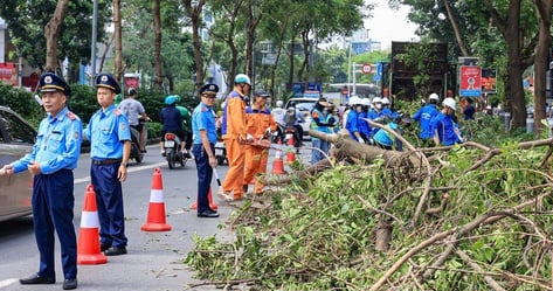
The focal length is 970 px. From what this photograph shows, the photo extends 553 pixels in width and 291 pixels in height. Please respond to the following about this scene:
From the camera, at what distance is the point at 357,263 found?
7.34m

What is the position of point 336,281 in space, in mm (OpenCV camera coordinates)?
(435, 991, 7056)

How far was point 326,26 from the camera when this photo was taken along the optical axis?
65.3 metres

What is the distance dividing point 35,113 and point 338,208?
59.2 feet

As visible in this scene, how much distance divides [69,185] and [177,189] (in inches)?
345

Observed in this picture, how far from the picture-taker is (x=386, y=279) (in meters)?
5.84

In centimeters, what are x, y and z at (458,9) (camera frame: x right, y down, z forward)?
(795, -591, 4195)

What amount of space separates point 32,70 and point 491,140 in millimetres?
43354

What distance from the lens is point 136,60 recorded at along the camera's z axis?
63198mm

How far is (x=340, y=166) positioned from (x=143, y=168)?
38.6ft

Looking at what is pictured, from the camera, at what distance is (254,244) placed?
798cm

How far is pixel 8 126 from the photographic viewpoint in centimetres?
1059

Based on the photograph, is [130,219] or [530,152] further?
[130,219]

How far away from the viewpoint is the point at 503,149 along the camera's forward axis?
796 cm

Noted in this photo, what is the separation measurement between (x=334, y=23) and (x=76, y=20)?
20.9m

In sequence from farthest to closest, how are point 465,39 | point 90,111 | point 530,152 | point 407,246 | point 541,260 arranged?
point 465,39
point 90,111
point 530,152
point 407,246
point 541,260

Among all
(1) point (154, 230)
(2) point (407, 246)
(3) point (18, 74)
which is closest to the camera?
(2) point (407, 246)

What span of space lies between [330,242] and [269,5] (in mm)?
41631

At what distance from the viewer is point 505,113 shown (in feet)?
99.9

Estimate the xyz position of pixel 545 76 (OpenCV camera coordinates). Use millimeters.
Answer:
(5866, -1505, 20953)

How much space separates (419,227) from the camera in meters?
7.74

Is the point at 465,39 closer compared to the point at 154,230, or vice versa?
the point at 154,230

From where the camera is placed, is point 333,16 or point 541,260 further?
point 333,16
